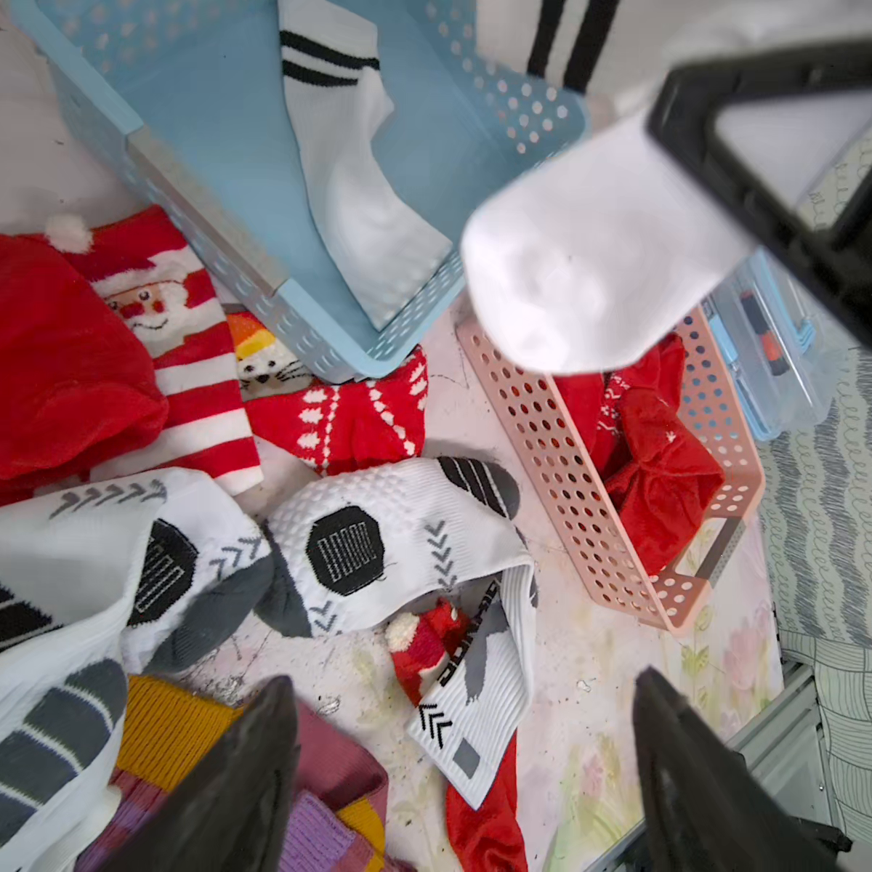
Q: What's the along-axis gap between the gripper tips and the white patterned sock seen at (484, 682)?
A: about 16.4 cm
